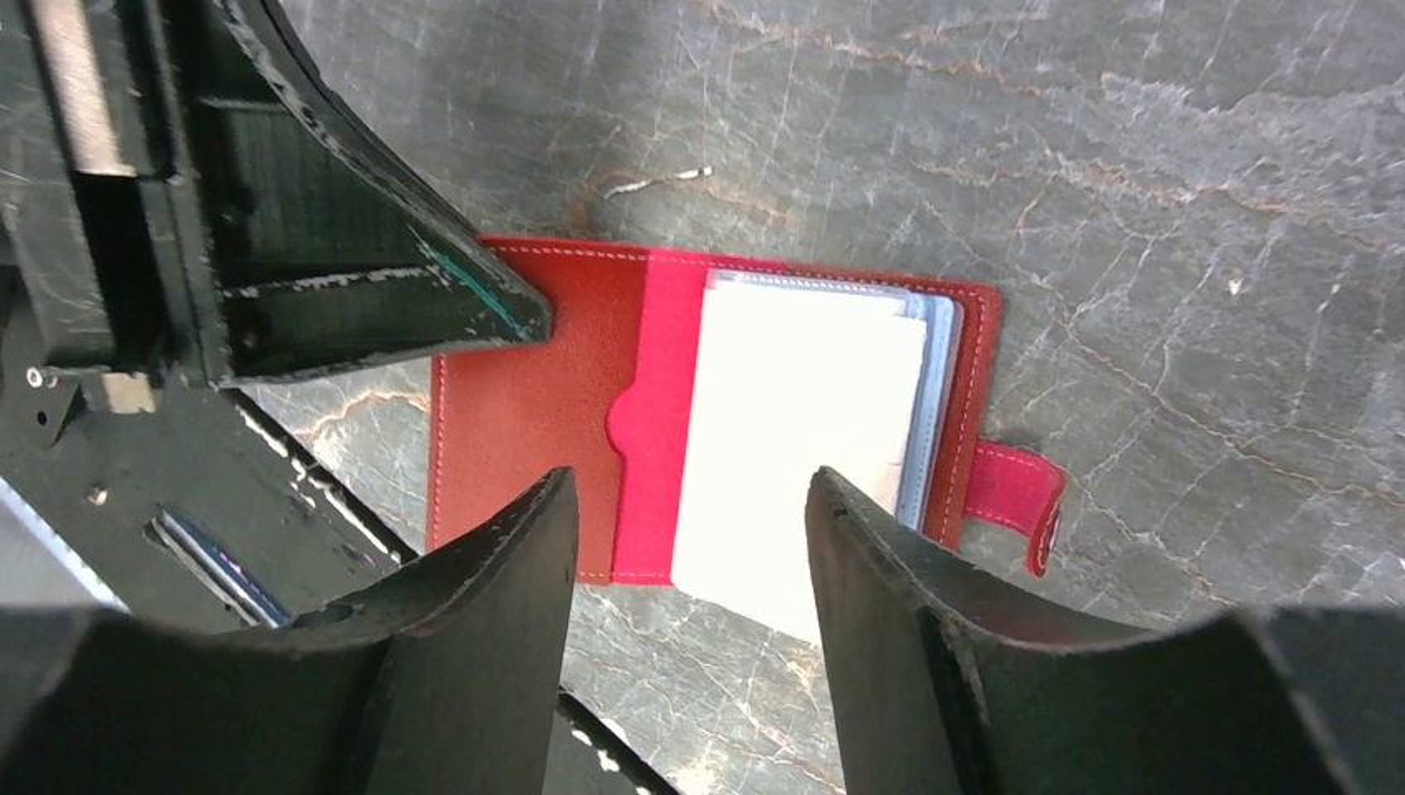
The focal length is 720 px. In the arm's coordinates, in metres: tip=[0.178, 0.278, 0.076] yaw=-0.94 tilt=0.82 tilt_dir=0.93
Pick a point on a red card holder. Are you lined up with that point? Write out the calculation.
Red card holder: at (577, 401)
Spot straight below the gripper: (755, 436)
Error right in the image ~ -0.054 m
Error up in the image ~ 0.008 m
Image right, in the arm's axes = (cos(yaw), sin(yaw)) = (cos(-0.94), sin(-0.94)) = (0.590, -0.808)
Image up, in the arm's axes = (-sin(yaw), cos(yaw)) = (0.808, 0.590)
Move = error right * image right + error up * image up = -0.054 * (0.590, -0.808) + 0.008 * (0.808, 0.590) = (-0.025, 0.048) m
New position = tip + move = (0.178, 0.278) + (-0.025, 0.048) = (0.153, 0.326) m
Length of the move = sqrt((-0.025)**2 + 0.048**2) = 0.054 m
Lined up (within 0.02 m)? 0.054 >= 0.02, so no
